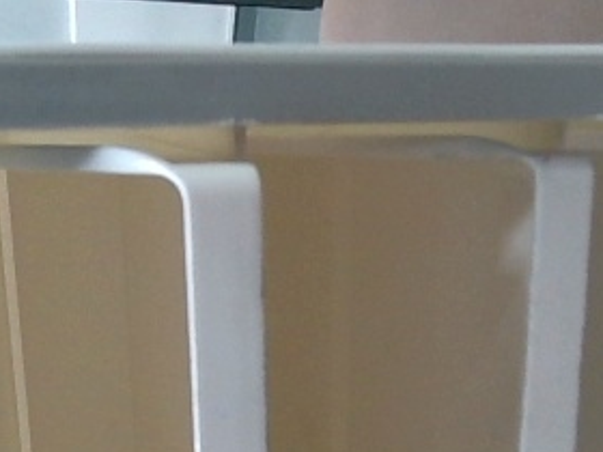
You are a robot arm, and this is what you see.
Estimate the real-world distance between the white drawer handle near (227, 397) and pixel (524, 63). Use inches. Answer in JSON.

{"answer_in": 3}

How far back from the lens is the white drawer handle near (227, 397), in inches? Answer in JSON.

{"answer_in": 5}

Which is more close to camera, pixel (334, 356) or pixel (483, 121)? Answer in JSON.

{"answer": "pixel (483, 121)"}

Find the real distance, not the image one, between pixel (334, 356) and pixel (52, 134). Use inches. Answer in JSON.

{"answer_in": 4}

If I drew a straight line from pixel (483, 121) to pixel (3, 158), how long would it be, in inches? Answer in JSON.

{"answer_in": 3}

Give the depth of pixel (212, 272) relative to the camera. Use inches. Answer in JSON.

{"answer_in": 5}

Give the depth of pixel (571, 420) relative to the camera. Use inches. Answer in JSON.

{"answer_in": 6}

